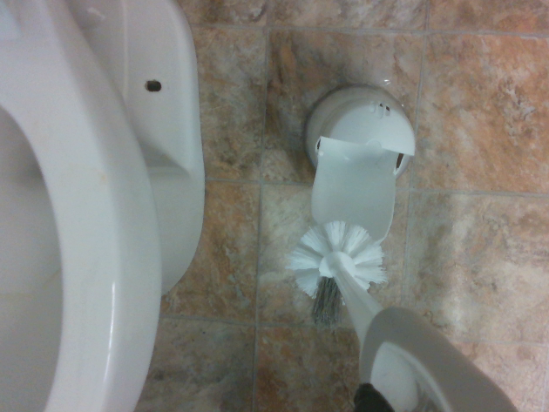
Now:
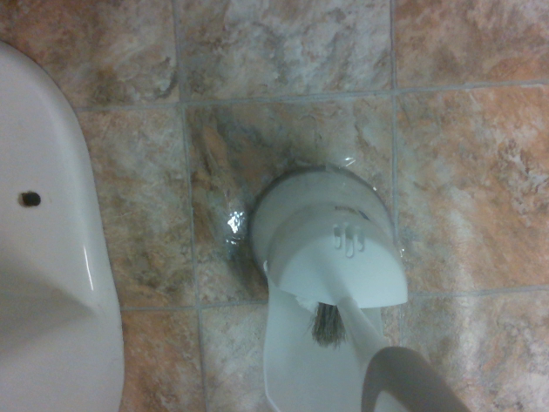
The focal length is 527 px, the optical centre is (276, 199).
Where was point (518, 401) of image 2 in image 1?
[493, 283]
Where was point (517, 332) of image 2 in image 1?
[497, 227]
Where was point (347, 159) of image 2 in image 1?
[385, 81]
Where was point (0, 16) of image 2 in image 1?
out of view
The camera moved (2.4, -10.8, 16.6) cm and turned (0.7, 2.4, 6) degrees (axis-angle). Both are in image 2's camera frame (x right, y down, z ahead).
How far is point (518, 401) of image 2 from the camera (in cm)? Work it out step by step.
In image 1: (493, 283)
Lens distortion: small
Without the rotation = (493, 283) rotated by (-0.7, -2.4, -6) degrees = (476, 266)
Parallax in y = 266 - 401 = -135 px
Pixels from centre = 266 - 199 = 67 px
Depth = (focal length * move down - pixels from centre * move ahead) / parallax = (527 * (-10.8) - 67 * 16.6) / (-135) = (-5691.6 - 1112.2) / (-135) = -6803.8 / (-135) = 50.4 cm
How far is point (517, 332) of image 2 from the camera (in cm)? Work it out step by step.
In image 1: (497, 227)
Lens distortion: small
Without the rotation = (497, 227) rotated by (-0.7, -2.4, -6) degrees = (474, 211)
Parallax in y = 211 - 332 = -121 px
Pixels from centre = 211 - 199 = 12 px
Depth = (focal length * move down - pixels from centre * move ahead) / parallax = (527 * (-10.8) - 12 * 16.6) / (-121) = (-5691.6 - 199.2) / (-121) = -5890.8 / (-121) = 48.7 cm
